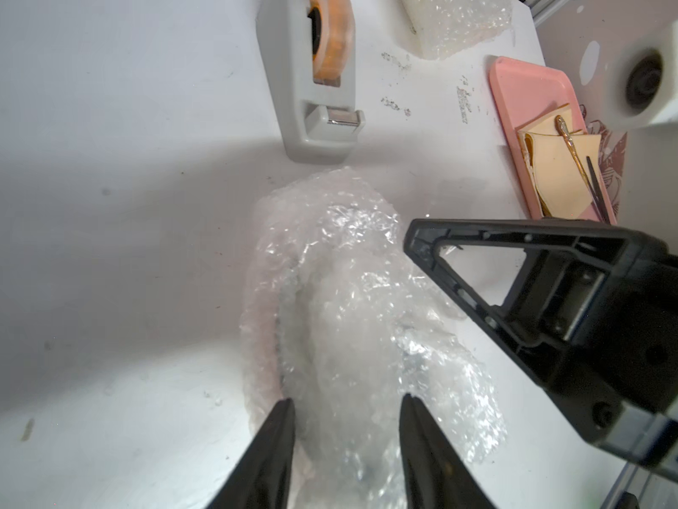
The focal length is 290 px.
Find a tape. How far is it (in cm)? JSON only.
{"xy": [336, 30], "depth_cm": 17.7}
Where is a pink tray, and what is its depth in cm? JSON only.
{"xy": [531, 89], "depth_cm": 45.3}
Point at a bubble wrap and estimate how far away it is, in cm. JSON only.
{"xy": [452, 23], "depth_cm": 24.9}
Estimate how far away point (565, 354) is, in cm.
11.0
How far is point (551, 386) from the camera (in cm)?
11.3
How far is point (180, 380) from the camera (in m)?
0.153
